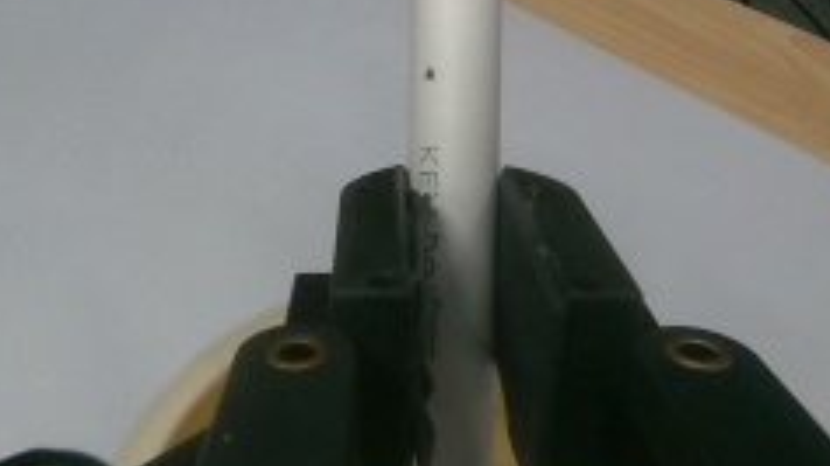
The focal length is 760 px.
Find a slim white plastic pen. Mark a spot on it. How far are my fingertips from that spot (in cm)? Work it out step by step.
Where the fingertips would meet: at (437, 240), depth ~ 11.2 cm
Slim white plastic pen: at (457, 57), depth ~ 9.7 cm
Ahead = object depth - fingertip depth = 9.7 - 11.2 = -1.5 cm
Right of the fingertips ~ 0.1 cm
Down from the fingertips ~ -2.4 cm
Total distance = sqrt(ahead**2 + right**2 + down**2) = sqrt((-1.5)**2 + 0.1**2 + (-2.4)**2) = 2.8 cm
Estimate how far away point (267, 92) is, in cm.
33.4
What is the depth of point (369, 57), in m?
0.345
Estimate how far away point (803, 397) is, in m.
0.227
